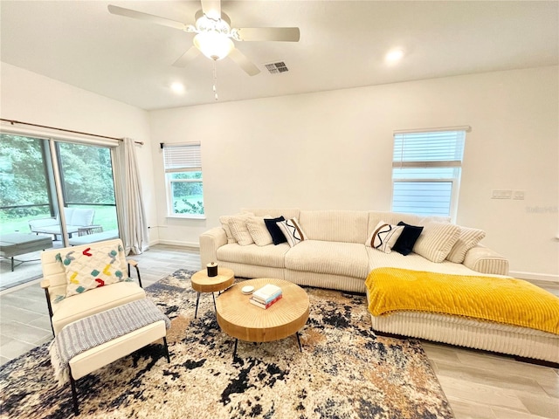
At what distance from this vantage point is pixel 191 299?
2525mm

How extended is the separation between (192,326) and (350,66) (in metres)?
3.38

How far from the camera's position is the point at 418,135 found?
10.5 feet

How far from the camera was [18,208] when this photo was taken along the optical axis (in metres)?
2.96

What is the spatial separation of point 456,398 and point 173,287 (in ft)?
9.40

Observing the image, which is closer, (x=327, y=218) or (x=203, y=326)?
(x=203, y=326)

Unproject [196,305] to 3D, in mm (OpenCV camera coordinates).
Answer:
(-835, 976, 2232)

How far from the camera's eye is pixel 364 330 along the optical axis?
1.99 meters

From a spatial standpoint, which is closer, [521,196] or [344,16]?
[344,16]

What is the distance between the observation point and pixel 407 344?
1.82 metres

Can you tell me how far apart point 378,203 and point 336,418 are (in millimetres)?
2818

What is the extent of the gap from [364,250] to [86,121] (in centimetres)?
456

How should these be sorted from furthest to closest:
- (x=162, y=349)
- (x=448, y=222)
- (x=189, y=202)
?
(x=189, y=202)
(x=448, y=222)
(x=162, y=349)

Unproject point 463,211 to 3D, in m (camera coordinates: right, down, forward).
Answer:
(2.60, 0.03, 3.12)

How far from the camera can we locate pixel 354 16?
1872 millimetres

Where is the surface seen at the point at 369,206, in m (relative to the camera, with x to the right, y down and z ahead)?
(1.43, -0.05, 3.49)

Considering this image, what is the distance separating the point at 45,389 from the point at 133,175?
3363 millimetres

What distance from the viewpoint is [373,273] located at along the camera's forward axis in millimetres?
2062

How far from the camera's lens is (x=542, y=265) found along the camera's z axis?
292 cm

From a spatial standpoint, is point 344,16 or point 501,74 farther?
point 501,74

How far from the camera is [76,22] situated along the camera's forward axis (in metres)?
1.95

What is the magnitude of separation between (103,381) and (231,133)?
361 centimetres

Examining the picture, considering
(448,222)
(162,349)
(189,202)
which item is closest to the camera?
(162,349)
